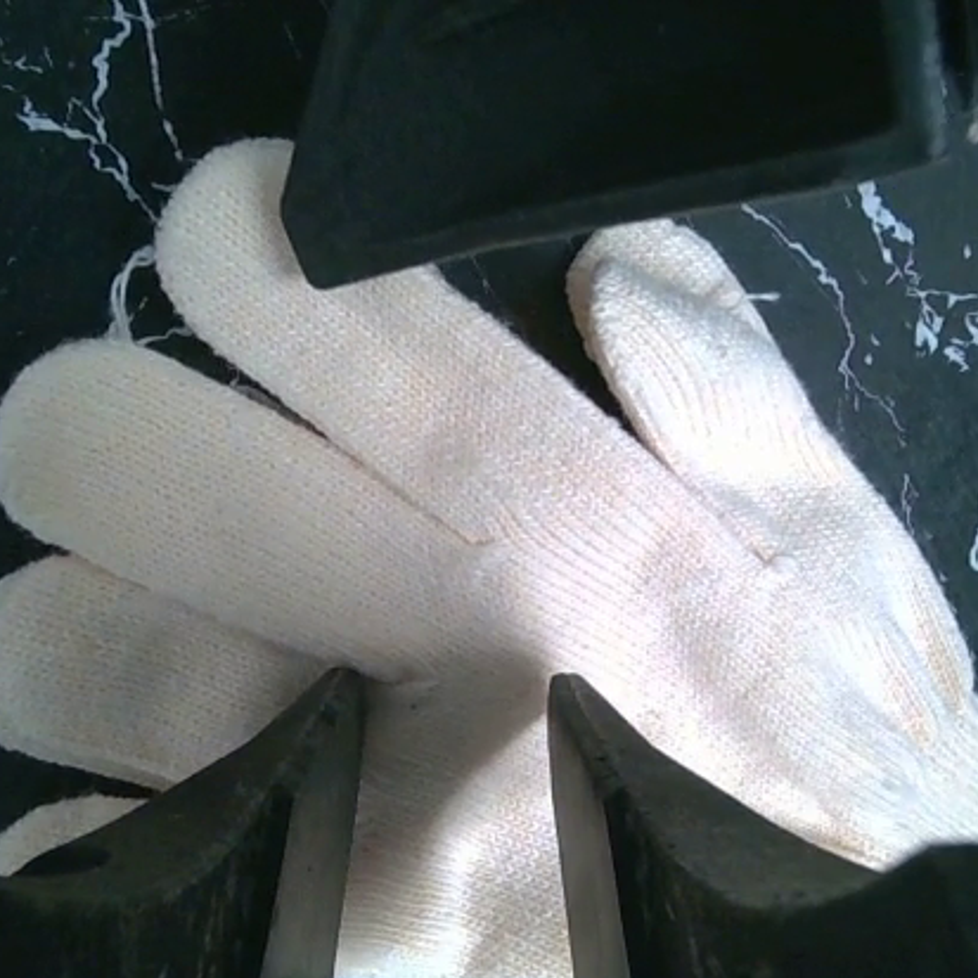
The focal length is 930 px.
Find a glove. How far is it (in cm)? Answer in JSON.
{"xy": [467, 538], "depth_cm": 14.3}
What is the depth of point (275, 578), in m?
0.136
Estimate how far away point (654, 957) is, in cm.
6.7
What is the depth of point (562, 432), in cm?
14.3
